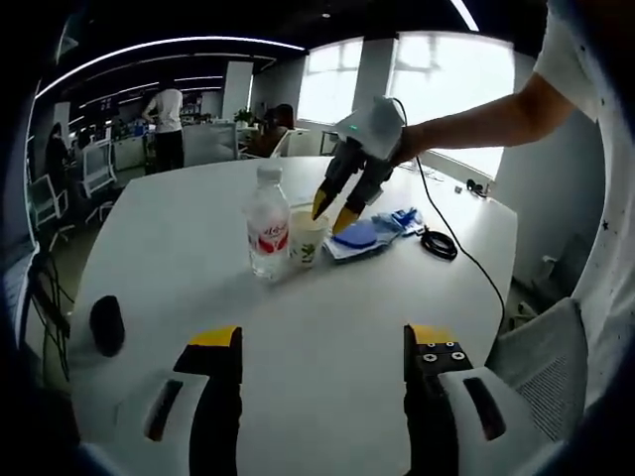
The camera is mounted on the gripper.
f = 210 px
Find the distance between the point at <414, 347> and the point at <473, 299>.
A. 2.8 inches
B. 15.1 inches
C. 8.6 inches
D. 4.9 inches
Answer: B.
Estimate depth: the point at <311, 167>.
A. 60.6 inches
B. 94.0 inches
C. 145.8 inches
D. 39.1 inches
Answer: D.
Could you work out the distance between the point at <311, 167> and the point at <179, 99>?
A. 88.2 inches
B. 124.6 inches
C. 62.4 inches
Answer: A.
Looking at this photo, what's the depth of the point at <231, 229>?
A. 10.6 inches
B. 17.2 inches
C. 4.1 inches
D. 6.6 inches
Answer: B.
